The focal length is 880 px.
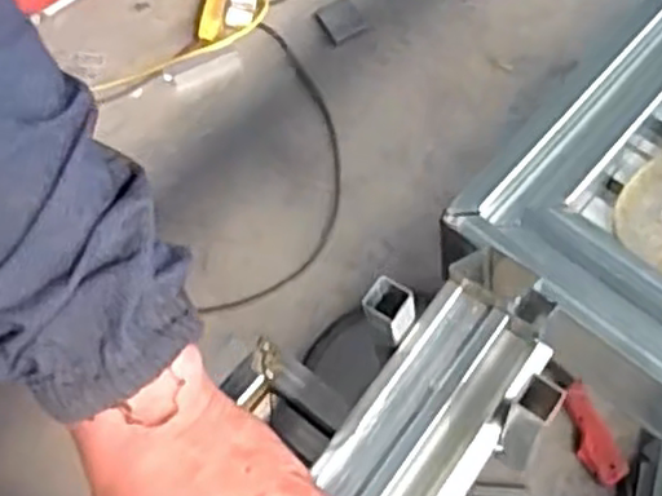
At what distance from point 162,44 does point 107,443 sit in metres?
1.319

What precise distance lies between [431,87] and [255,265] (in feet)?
1.454

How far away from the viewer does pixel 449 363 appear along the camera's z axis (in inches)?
18.48

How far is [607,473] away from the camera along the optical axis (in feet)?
3.874

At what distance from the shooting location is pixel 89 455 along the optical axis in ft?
1.328

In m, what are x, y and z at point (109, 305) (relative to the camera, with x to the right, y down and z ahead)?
(-0.093, 0.025, 0.392)

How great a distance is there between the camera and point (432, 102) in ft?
4.975

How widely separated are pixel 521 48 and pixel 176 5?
24.77 inches

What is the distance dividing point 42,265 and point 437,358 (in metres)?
0.201

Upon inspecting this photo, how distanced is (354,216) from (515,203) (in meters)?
0.876

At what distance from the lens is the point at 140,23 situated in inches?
64.71

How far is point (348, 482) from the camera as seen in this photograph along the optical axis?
1.468ft

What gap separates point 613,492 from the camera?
46.46 inches

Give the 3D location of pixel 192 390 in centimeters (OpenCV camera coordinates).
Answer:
(-6.3, 6.7, 42.1)

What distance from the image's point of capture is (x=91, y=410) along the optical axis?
402 millimetres

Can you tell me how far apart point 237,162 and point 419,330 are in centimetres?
108.5

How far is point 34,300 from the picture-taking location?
0.385 metres

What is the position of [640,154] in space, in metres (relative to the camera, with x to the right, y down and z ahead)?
(0.221, -0.067, 0.601)
